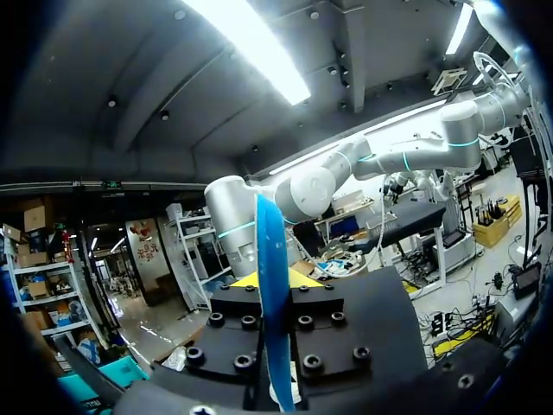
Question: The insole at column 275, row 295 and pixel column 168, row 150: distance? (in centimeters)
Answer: 408.8 cm

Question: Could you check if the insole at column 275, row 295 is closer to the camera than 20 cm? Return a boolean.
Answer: true

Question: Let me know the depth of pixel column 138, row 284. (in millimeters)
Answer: 2273 mm

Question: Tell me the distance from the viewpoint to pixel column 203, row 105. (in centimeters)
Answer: 264.4 cm

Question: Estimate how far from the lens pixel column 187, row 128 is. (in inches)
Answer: 118.8 in

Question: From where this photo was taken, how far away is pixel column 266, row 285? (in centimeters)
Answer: 7.6 cm

